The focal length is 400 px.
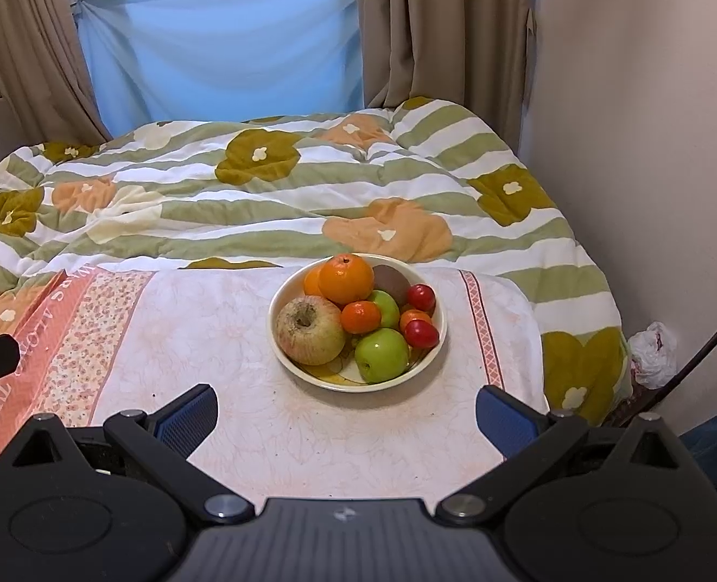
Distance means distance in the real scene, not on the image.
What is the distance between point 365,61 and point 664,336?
49.73 inches

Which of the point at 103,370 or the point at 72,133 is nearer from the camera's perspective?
the point at 103,370

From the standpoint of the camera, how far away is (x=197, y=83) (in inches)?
54.98

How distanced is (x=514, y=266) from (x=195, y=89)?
1401mm

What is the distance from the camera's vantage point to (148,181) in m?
1.056

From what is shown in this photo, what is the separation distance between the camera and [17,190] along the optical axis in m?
0.985

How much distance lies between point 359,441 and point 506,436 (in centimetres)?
29.0

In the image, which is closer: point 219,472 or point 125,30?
point 219,472

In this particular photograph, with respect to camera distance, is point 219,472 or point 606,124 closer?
point 219,472

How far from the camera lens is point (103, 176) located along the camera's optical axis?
1.086 meters

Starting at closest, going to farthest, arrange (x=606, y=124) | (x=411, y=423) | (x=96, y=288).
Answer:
(x=411, y=423) < (x=96, y=288) < (x=606, y=124)

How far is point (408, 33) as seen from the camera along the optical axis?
3.610 ft

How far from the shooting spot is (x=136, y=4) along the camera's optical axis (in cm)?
111.7

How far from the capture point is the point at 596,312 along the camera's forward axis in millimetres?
680

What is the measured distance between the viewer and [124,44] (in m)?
1.222

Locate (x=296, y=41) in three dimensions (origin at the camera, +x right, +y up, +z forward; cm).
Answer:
(-22.9, 96.6, 133.9)

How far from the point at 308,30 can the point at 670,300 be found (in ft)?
4.876

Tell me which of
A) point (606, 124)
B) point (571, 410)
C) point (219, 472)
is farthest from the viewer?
point (606, 124)

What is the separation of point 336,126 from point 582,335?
37.97 inches

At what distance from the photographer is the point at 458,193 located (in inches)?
37.10

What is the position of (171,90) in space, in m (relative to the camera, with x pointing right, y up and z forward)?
(-0.767, 0.838, 1.401)

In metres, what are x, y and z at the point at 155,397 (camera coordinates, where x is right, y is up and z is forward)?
(-0.229, -0.121, 0.407)

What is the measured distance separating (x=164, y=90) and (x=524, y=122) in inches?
57.77
